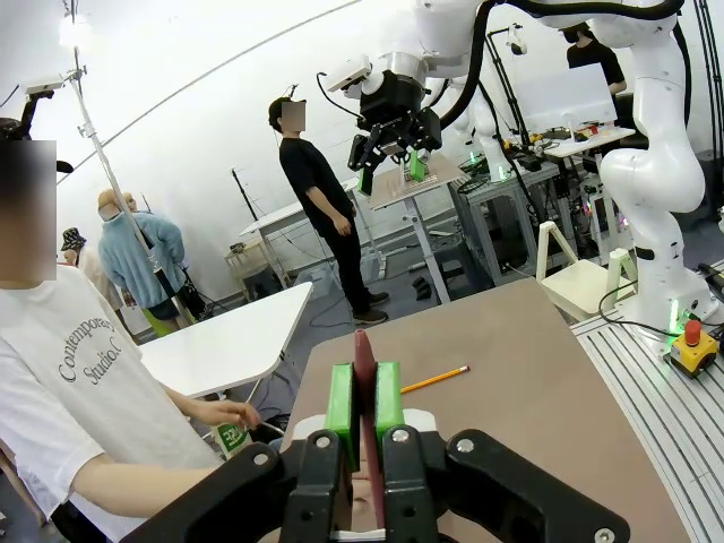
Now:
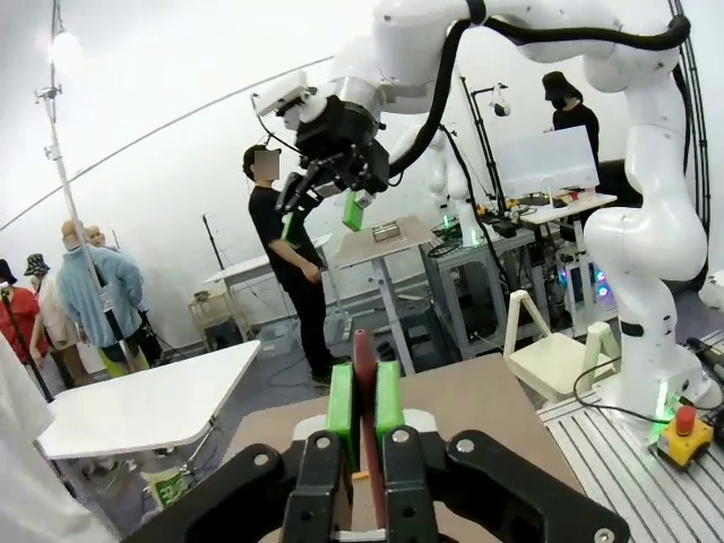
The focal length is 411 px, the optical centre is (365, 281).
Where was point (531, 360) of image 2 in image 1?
[560, 284]
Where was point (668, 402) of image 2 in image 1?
[679, 318]
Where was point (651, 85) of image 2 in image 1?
[652, 43]
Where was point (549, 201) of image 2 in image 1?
[570, 136]
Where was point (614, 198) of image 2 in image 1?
[632, 132]
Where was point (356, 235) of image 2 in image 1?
[388, 177]
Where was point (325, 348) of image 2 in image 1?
[363, 287]
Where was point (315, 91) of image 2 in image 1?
[371, 67]
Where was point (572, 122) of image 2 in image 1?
[588, 60]
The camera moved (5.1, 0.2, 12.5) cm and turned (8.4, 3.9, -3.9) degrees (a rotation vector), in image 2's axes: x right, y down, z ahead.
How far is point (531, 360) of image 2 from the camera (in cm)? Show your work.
In image 1: (560, 284)
Lens distortion: too large to triangulate
Depth ≈ 113.9 cm
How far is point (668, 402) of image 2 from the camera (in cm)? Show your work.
In image 1: (679, 318)
Lens distortion: too large to triangulate
Depth ≈ 59.1 cm
